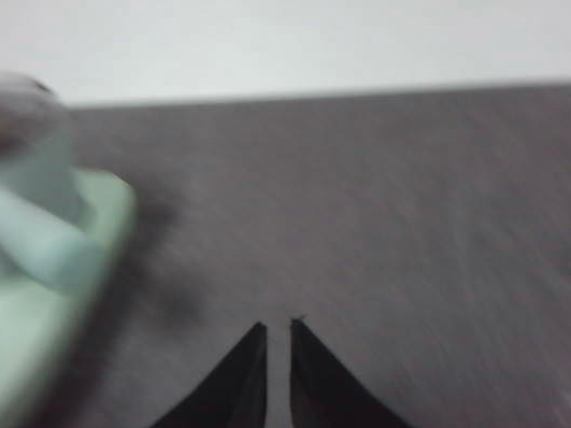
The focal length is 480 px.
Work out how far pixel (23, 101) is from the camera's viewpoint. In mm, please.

334 millimetres

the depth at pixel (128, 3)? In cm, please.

63.9 centimetres

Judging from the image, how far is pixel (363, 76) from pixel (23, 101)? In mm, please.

470 millimetres

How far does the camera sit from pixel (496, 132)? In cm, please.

56.1 centimetres

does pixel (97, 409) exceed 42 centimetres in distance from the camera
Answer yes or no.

no

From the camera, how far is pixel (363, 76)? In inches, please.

27.0 inches

